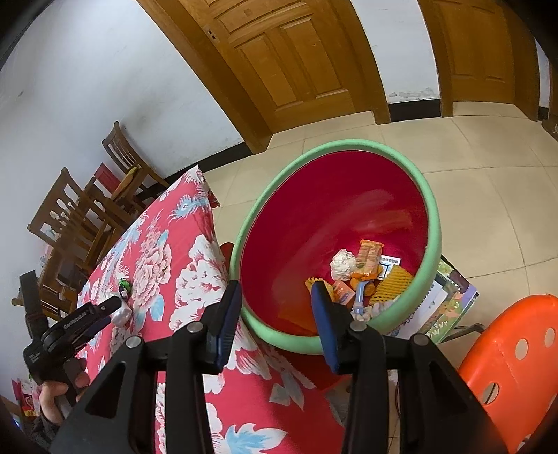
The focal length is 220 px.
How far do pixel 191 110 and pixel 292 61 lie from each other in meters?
0.771

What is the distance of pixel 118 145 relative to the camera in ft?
4.844

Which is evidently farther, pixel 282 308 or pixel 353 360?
pixel 282 308

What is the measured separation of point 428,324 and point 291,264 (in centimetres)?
28.5

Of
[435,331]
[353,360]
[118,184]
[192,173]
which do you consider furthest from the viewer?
[118,184]

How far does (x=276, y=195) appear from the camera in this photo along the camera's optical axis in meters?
0.315

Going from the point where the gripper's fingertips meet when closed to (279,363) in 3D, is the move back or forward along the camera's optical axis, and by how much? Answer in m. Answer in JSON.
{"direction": "forward", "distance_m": 0.063}

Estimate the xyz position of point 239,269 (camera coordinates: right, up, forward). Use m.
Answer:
(-0.047, -0.048, 0.266)

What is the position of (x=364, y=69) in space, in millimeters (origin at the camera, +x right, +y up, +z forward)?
(466, 856, 824)

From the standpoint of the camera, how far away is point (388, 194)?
265 millimetres

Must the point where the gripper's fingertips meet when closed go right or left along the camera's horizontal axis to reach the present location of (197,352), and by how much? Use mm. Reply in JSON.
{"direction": "left", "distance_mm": 31}

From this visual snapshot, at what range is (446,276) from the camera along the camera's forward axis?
1.032ft

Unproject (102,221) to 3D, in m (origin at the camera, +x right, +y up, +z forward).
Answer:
(-1.107, 0.066, 1.030)

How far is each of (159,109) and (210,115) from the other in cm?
44.7

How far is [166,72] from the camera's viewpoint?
992mm

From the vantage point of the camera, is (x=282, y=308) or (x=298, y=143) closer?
(x=282, y=308)

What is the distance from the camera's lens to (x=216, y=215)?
133.0cm

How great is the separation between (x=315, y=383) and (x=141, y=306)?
252mm

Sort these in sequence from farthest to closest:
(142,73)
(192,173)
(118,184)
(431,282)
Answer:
(118,184) > (142,73) > (192,173) > (431,282)

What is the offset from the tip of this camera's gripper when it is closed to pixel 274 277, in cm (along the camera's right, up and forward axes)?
(-0.5, -3.5, 20.0)

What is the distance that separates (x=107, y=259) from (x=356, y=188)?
23.74 inches

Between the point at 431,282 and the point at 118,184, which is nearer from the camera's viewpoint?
the point at 431,282

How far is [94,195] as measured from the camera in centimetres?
103.5

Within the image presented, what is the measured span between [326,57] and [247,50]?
1.646 feet

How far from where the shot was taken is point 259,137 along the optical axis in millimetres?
1441

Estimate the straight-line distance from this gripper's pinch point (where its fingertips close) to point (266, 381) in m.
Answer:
0.081

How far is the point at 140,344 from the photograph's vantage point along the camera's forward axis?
0.203 ft
